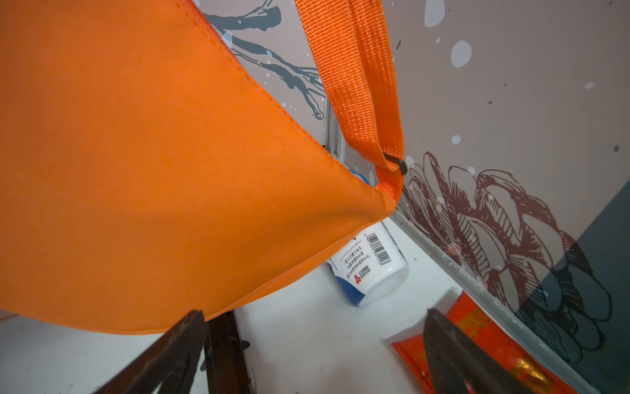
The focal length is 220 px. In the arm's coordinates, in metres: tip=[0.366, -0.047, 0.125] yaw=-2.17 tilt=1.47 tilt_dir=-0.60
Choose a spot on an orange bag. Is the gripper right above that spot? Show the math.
Orange bag: at (176, 201)
Going straight down, the gripper lands: below the image
Gap right in the image ≈ -0.067 m
Gap up in the image ≈ 0.034 m
Image right, in the arm's axes = (cos(yaw), sin(yaw)) = (cos(-2.17), sin(-2.17)) = (-0.564, -0.826)
Image up, in the arm's axes = (-sin(yaw), cos(yaw)) = (0.826, -0.564)
Move = gap right × image right + gap up × image up = -0.067 × (-0.564, -0.826) + 0.034 × (0.826, -0.564) = (0.066, 0.036) m
Target = tip + move = (0.366, -0.047) + (0.066, 0.036) = (0.432, -0.011) m
Length of the move = √(0.066² + 0.036²) = 0.075 m
Lined up (within 0.02 m)? 0.075 ≥ 0.02, so no
